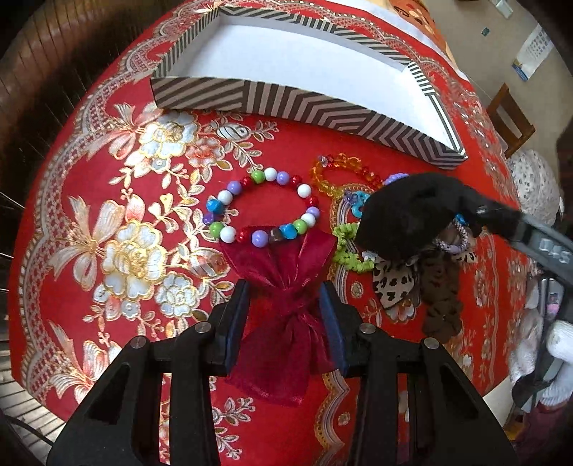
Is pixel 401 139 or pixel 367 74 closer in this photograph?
pixel 401 139

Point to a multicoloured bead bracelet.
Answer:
[261, 208]

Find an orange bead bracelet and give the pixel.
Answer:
[340, 174]

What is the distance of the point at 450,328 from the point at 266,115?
24.1cm

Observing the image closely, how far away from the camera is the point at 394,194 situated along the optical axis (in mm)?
108

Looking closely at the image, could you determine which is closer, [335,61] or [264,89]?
[264,89]

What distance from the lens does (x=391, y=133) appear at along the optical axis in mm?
169

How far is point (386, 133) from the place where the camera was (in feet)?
0.559

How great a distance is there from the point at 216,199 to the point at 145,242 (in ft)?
0.184

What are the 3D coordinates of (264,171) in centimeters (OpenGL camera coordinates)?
(-1.3, 4.4, -14.8)

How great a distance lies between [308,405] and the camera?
117 millimetres

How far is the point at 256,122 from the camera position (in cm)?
16.6

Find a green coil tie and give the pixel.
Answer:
[349,247]

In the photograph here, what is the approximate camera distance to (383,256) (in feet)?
0.442

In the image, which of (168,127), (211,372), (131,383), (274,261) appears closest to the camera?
(131,383)

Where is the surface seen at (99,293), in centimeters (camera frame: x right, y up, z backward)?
(-12.5, -4.0, -10.7)

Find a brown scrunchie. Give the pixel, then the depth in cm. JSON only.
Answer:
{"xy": [440, 297], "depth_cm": 14.2}

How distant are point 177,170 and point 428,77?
51.7cm

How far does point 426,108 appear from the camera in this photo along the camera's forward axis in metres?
0.232

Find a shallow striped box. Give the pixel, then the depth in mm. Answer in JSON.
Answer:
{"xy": [304, 104], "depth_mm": 150}

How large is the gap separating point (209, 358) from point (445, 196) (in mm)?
151

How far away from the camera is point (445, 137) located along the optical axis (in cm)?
20.8

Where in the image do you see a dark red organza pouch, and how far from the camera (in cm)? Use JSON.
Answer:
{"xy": [286, 305], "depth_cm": 11.6}
